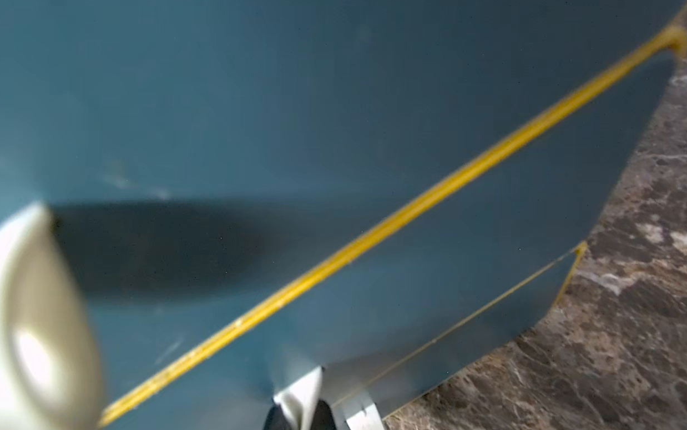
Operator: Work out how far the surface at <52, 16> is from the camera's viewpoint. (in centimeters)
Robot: Around 3.0 centimeters.
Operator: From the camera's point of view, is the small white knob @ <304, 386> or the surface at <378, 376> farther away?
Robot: The surface at <378, 376>.
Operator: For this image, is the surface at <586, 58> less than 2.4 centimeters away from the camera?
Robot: No.
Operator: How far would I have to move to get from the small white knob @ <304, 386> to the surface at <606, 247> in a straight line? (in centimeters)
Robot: Around 17.3 centimeters.
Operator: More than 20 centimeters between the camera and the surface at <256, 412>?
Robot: No.
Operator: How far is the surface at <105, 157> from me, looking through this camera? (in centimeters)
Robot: Around 3.7 centimeters.
